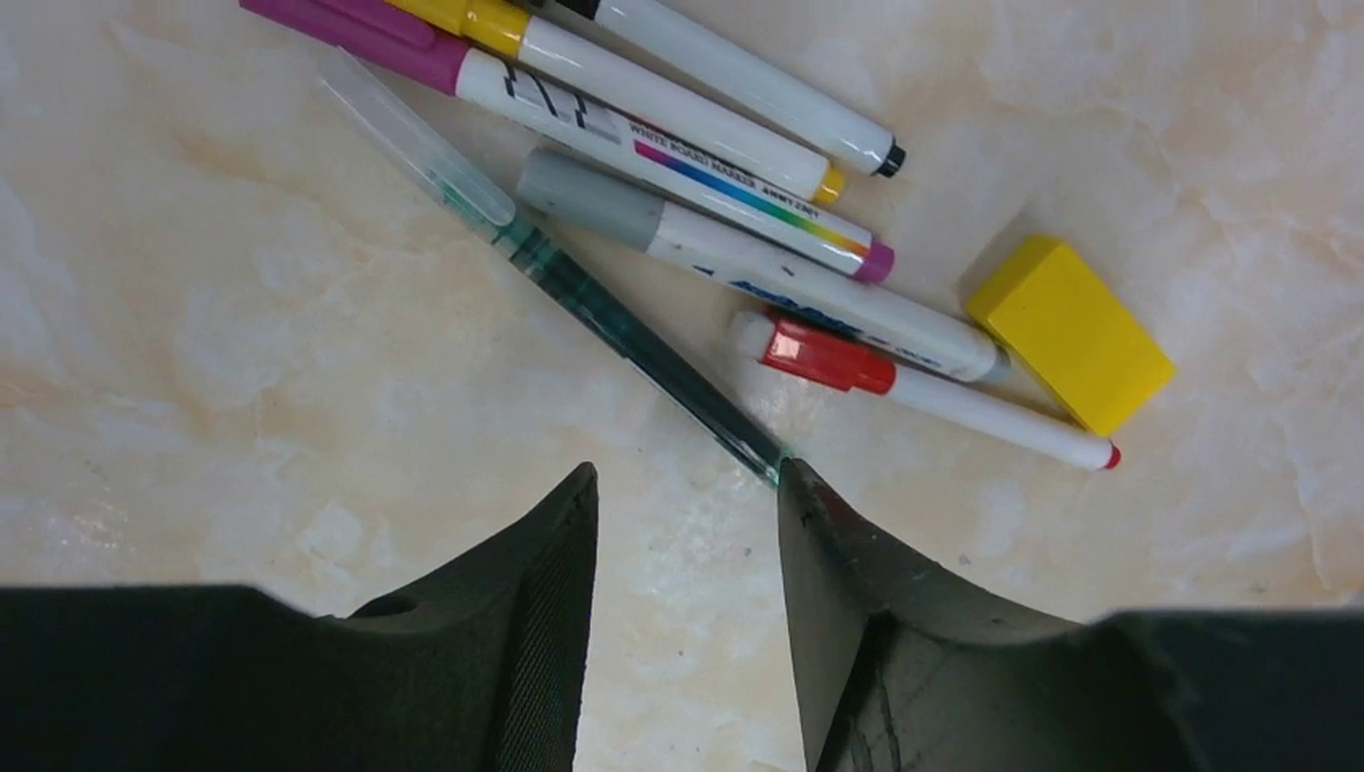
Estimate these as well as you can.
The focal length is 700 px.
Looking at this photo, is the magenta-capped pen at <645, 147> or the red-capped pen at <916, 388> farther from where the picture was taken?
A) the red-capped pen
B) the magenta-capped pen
A
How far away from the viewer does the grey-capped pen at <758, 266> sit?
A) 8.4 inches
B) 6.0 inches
B
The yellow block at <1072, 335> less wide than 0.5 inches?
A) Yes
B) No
B
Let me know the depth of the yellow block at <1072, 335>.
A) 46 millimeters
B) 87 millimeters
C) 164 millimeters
C
